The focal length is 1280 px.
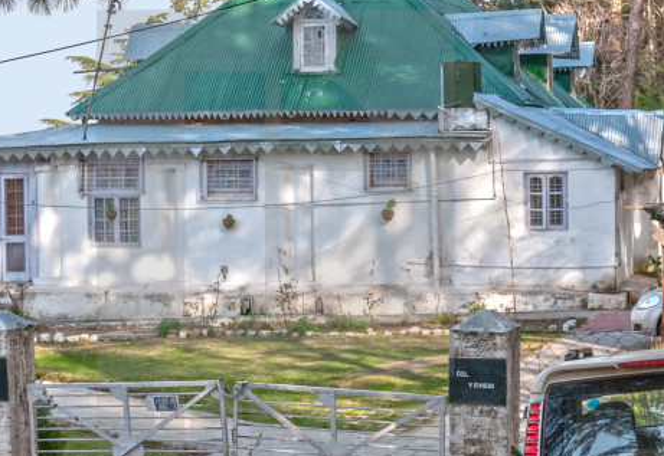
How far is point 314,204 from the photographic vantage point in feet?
89.2

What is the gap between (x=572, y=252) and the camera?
26641 mm

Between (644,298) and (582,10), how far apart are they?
2830 cm

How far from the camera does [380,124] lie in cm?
2787

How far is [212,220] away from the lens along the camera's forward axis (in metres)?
27.2

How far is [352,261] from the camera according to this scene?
27283 mm

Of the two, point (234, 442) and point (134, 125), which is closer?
point (234, 442)

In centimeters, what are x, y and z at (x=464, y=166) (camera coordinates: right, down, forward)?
(279, -132, 2707)

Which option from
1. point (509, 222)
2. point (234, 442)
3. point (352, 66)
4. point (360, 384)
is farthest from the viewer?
point (352, 66)

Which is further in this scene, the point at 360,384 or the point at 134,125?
the point at 134,125

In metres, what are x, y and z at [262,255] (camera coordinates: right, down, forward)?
(-1.48, 0.57, 27.15)

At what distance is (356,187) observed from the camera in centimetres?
2715

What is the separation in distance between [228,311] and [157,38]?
32.7ft

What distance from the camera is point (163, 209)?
89.9 ft

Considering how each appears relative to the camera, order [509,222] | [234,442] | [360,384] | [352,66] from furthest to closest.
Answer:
[352,66] → [509,222] → [360,384] → [234,442]

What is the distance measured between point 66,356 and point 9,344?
12718 millimetres

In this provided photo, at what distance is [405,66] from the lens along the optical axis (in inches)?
1165

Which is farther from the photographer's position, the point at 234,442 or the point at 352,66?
the point at 352,66

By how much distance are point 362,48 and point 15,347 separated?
68.3 feet

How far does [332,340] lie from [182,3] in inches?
1029

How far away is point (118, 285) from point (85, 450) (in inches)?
650

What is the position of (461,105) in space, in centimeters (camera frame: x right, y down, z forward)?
(274, -261, 2711)

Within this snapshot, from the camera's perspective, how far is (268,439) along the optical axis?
12.8 m
